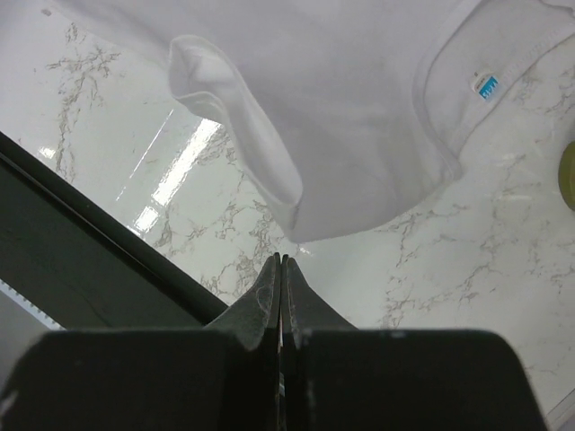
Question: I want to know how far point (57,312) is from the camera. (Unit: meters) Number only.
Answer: 0.409

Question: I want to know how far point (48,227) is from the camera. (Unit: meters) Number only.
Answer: 0.398

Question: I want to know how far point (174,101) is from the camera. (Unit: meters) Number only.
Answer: 0.366

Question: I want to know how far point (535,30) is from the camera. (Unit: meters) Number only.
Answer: 0.323

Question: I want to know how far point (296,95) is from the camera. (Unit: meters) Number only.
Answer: 0.352

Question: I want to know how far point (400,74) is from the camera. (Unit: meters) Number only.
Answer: 0.340

